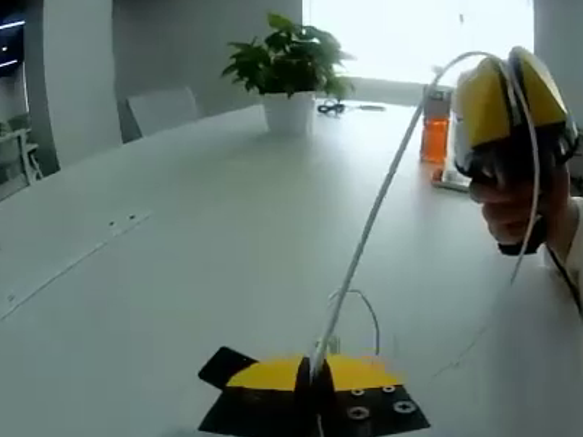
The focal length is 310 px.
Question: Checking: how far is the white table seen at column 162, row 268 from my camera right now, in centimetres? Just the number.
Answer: 31.1

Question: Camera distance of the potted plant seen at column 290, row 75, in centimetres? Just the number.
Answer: 70.8

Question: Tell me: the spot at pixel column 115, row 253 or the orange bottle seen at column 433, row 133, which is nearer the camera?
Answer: spot at pixel column 115, row 253

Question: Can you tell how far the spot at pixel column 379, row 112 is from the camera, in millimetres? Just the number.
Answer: 1240

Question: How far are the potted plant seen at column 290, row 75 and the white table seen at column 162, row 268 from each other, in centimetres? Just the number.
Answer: 58.8

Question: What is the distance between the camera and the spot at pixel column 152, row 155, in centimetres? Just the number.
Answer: 73.8

